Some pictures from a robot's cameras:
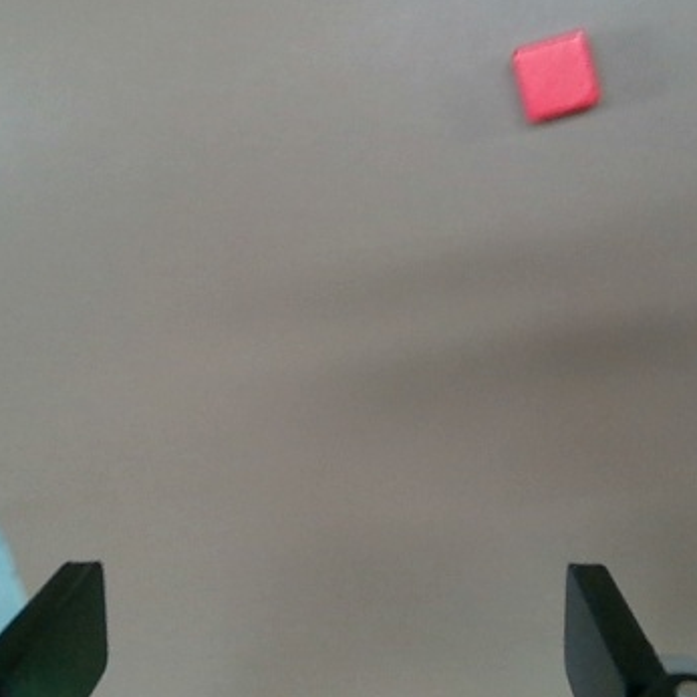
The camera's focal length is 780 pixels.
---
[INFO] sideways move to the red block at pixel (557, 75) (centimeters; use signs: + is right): +12.2
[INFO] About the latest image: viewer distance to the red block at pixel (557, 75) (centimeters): 51.6
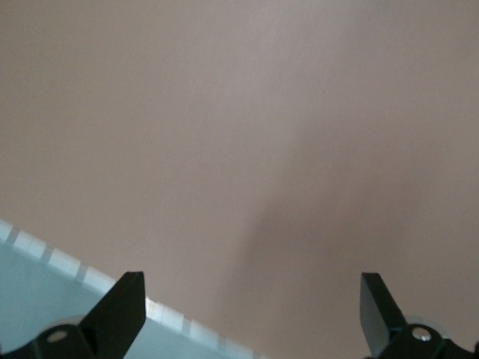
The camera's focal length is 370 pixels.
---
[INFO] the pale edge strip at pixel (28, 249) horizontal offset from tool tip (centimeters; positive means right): -22.9
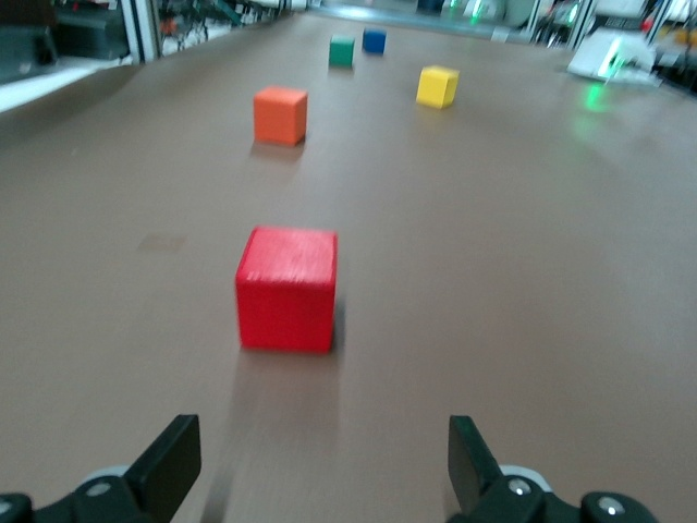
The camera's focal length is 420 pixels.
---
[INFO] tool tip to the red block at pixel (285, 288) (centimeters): 7.0
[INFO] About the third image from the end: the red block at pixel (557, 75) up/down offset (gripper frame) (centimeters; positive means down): -17.0
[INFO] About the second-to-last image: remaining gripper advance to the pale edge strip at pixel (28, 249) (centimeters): 18.1
